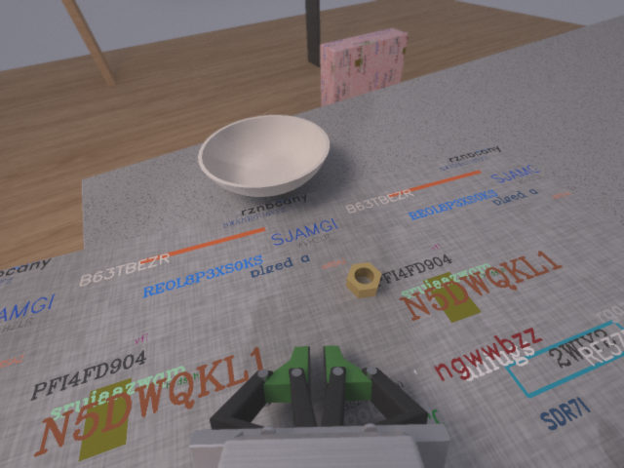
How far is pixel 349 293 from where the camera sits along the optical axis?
18.2 centimetres

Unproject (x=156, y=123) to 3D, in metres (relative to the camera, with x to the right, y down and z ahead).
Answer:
(-1.152, -0.820, 2.123)

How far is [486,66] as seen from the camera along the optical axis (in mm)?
419

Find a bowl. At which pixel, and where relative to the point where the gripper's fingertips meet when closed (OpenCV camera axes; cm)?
[264,154], offset (-4.9, -14.1, 13.5)

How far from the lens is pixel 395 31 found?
4.626 feet

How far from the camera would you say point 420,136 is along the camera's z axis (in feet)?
0.988

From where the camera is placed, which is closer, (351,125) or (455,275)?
(455,275)

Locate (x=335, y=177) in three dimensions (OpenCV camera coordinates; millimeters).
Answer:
(22, -51, 262)

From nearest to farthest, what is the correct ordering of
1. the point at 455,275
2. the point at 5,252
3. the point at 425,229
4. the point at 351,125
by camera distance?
the point at 455,275
the point at 425,229
the point at 351,125
the point at 5,252

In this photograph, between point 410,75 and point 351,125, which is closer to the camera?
point 351,125

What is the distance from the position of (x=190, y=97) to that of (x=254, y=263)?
105.74 inches

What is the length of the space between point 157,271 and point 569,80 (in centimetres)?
53.1

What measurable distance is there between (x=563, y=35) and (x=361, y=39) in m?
1.048

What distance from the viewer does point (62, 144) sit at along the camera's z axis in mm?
1974

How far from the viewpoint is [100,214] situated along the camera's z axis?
243 mm

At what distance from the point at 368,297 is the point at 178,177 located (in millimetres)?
208

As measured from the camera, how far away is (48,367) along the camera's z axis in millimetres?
160

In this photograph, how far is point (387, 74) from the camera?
1.479 m

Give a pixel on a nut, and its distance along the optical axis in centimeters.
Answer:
(367, 273), 18.6 centimeters
